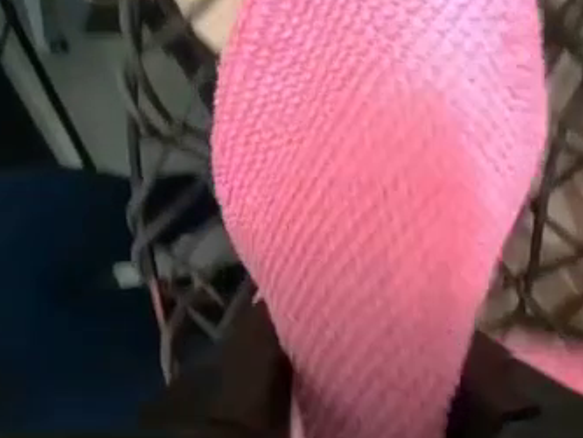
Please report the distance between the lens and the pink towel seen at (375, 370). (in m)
Roughly 0.080 metres
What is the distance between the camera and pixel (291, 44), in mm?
Roughly 75 millimetres
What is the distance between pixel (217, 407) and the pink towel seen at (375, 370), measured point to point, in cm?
Roughly 2.6 centimetres
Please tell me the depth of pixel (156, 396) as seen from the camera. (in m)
Roughly 0.065 metres
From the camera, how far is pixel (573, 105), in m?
Roughly 0.189 metres
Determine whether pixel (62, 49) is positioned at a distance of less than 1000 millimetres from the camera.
No
